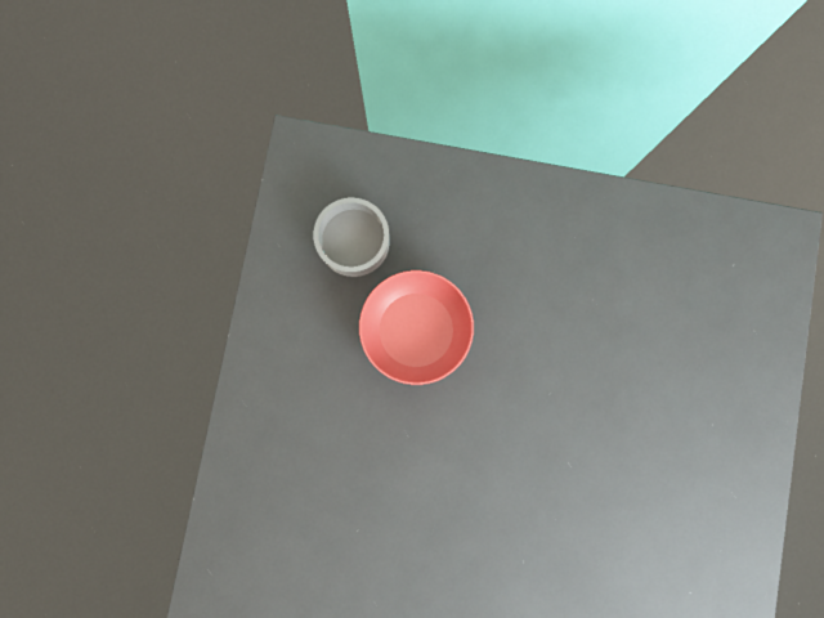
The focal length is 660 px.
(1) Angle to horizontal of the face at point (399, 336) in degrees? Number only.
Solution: 0
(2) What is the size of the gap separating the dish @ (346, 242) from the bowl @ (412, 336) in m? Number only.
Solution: 0.021
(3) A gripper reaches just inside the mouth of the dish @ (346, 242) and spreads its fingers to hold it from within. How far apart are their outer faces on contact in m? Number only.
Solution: 0.065
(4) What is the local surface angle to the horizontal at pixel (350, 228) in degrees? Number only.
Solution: 0
